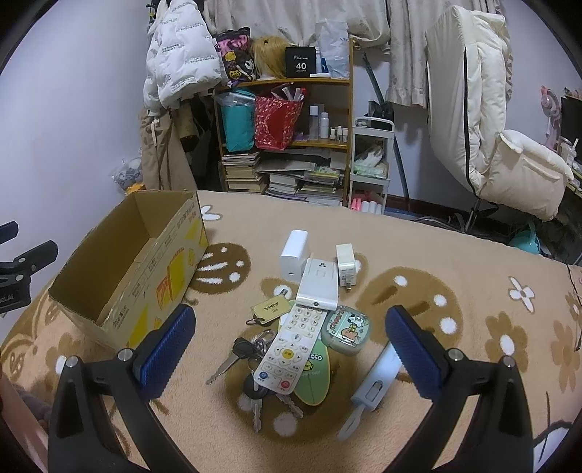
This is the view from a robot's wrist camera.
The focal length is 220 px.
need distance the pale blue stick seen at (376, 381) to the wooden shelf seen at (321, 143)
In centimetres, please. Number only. 101.3
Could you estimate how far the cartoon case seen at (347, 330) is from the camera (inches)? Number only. 9.2
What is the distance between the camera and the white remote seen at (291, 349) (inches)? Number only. 8.5
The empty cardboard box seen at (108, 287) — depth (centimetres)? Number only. 27.5
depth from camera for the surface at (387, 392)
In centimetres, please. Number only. 18.6
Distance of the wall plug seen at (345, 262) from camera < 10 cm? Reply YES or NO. NO
